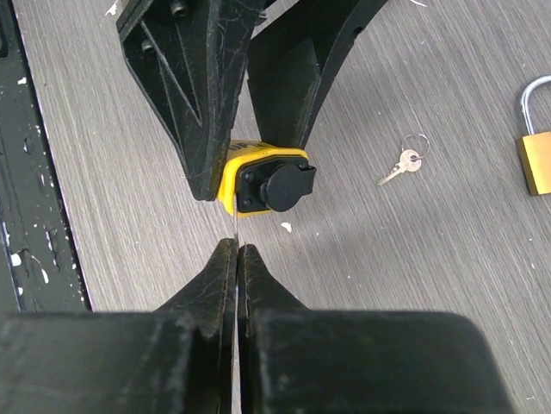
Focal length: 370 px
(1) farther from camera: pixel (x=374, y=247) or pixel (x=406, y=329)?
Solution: pixel (x=374, y=247)
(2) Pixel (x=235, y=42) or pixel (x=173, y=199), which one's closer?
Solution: pixel (x=235, y=42)
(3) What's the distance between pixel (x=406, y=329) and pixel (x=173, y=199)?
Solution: approximately 32.1 centimeters
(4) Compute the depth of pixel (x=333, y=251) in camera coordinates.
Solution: approximately 32.8 centimeters
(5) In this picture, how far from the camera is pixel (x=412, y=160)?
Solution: approximately 33.6 centimeters
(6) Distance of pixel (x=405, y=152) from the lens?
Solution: approximately 33.7 centimeters
